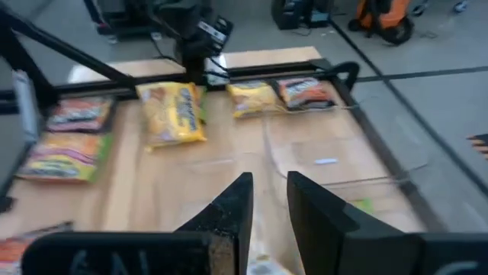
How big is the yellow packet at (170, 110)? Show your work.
Actual size ~ 13.5 cm
Edges: (165, 83), (176, 143)
Size in pixels = sqrt((176 - 165)**2 + (143 - 83)**2) = 61 px
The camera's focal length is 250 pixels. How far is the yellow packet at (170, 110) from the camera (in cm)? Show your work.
Depth = focal length * actual size / size in pixels = 250 * 13.5 / 61 = 55.3 cm
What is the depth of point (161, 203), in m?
0.436
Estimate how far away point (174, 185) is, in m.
0.461
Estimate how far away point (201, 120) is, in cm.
56.2
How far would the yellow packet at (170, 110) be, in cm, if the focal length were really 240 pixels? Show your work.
Depth = focal length * actual size / size in pixels = 240 * 13.5 / 61 = 53.1 cm
